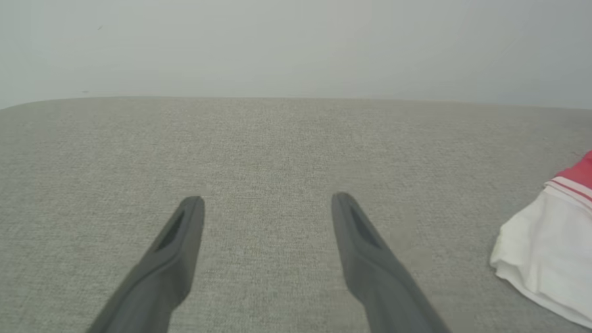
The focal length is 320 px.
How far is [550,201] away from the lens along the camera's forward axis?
0.201 m

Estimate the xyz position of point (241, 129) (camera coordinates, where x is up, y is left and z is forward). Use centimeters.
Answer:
(3.6, 5.5, 31.8)

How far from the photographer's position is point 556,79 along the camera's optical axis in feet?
1.915

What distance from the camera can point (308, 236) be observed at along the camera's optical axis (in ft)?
0.656

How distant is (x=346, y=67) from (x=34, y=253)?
506 millimetres

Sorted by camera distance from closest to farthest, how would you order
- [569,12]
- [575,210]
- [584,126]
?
1. [575,210]
2. [584,126]
3. [569,12]

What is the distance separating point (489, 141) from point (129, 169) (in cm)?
32.4

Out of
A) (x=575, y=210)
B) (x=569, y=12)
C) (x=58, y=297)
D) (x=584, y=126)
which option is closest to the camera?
(x=58, y=297)

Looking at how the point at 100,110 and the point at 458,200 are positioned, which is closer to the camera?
the point at 458,200

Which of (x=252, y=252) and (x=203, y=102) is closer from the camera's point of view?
(x=252, y=252)

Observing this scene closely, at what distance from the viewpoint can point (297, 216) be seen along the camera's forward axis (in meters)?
0.213

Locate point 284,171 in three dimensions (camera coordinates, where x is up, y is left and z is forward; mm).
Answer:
(-4, 10, 255)

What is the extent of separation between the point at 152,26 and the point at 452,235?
53.8 centimetres

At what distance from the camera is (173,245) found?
0.079 m

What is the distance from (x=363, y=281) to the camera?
0.079 metres

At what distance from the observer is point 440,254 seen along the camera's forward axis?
0.630 ft

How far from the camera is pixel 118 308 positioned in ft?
0.205

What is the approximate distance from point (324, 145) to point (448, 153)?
10.8cm

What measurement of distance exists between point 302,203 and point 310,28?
39.4 cm

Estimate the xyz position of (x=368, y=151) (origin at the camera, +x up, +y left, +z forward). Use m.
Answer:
(0.013, -0.062, 0.285)

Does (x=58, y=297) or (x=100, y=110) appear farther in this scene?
(x=100, y=110)

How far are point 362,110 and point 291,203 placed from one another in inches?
7.56

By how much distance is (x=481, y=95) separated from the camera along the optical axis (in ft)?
1.955
